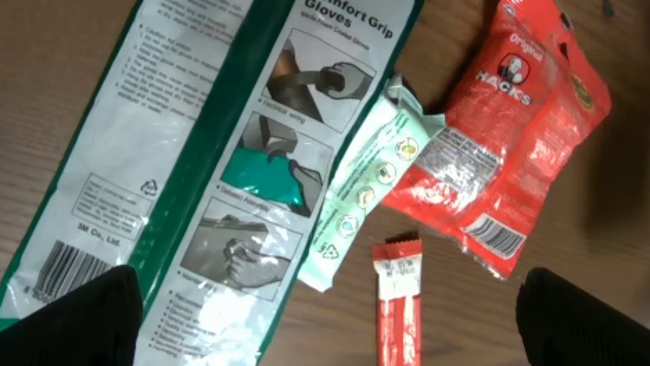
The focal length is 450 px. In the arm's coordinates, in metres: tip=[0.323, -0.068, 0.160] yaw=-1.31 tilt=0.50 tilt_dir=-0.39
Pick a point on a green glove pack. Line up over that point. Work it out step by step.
Green glove pack: pixel (214, 133)
Going straight down, the gripper lands at: (237, 183)
Error right in the image ~ -0.011 m
Error up in the image ~ 0.025 m
Image right, in the arm's axes = (cos(yaw), sin(yaw)) = (cos(-1.31), sin(-1.31)) = (0.258, -0.966)
Image up, in the arm's axes = (-sin(yaw), cos(yaw)) = (0.966, 0.258)
Move = error right * image right + error up * image up = -0.011 * (0.258, -0.966) + 0.025 * (0.966, 0.258) = (0.021, 0.017) m
Target = tip + move = (0.323, -0.068) + (0.021, 0.017) = (0.344, -0.051) m
Length of the move = sqrt(0.021**2 + 0.017**2) = 0.027 m
Lined up before the move (within 0.02 m)? 0.027 >= 0.02, so no
